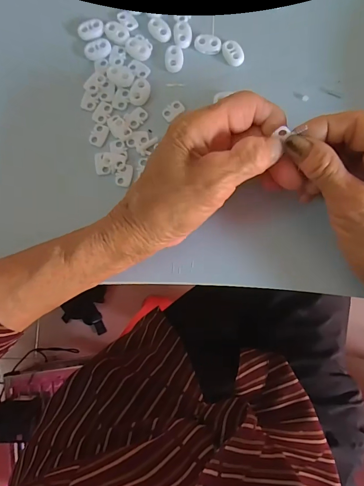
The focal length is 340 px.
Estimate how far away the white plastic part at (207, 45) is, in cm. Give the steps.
Endpoints: (193, 44), (221, 44)
Real size ≈ 2.3 cm
Apparent size = 221 − 193 = 28 px
Distance from the camera = focal length × real size / apparent size = 340 × 2.3 / 28 = 27.9 cm
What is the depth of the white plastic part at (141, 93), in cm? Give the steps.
Endpoints: (139, 78), (139, 106)
Real size ≈ 2.3 cm
Apparent size = 106 − 78 = 28 px
Distance from the camera = focal length × real size / apparent size = 340 × 2.3 / 28 = 27.9 cm
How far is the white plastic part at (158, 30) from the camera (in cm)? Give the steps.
Endpoints: (159, 18), (159, 42)
Real size ≈ 2.0 cm
Apparent size = 42 − 18 = 24 px
Distance from the camera = focal length × real size / apparent size = 340 × 2.0 / 24 = 28.3 cm
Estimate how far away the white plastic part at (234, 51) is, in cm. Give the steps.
Endpoints: (233, 40), (233, 66)
Real size ≈ 2.1 cm
Apparent size = 66 − 40 = 26 px
Distance from the camera = focal length × real size / apparent size = 340 × 2.1 / 26 = 27.5 cm
